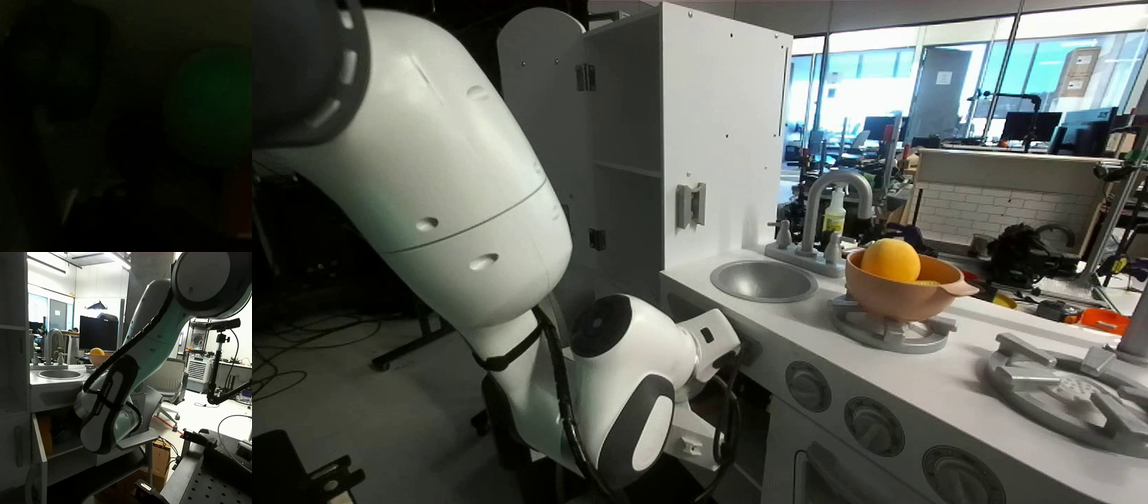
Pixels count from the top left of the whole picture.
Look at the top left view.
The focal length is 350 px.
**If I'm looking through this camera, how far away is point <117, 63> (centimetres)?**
~22.9 cm

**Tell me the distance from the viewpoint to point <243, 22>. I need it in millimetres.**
~171 mm

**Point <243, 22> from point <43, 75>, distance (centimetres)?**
~10.2 cm

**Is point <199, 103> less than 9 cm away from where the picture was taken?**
no

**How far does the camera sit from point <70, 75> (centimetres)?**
~17.7 cm

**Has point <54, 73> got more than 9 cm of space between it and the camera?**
yes

